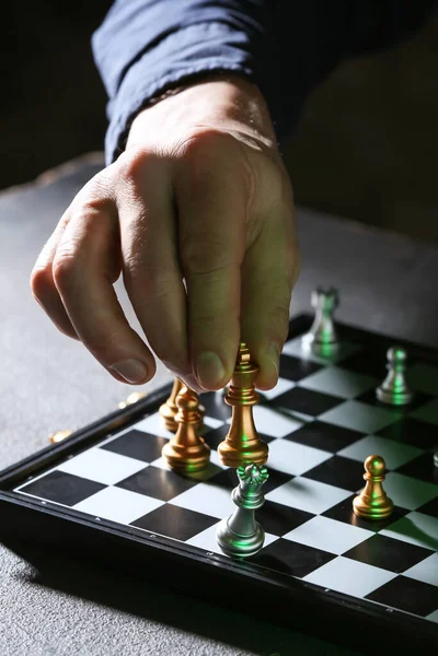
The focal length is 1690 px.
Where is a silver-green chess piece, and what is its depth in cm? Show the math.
Pixel: (244, 514)
Edge pixels: (235, 555), (254, 465)
Size in pixels = sqrt((254 - 235)^2 + (555 - 465)^2) = 92 px
Physical size ≈ 3.5 cm
Depth = focal length * physical size / size in pixels = 1690 * 3.5 / 92 = 64.3 cm
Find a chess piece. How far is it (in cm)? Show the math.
Pixel: (242, 417)
Edge pixels: (242, 464), (243, 342)
Size in pixels = sqrt((243 - 242)^2 + (464 - 342)^2) = 122 px
Physical size ≈ 4.9 cm
Depth = focal length * physical size / size in pixels = 1690 * 4.9 / 122 = 67.9 cm
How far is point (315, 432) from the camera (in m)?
0.75
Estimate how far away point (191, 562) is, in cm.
63.0
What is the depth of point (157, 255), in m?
0.64
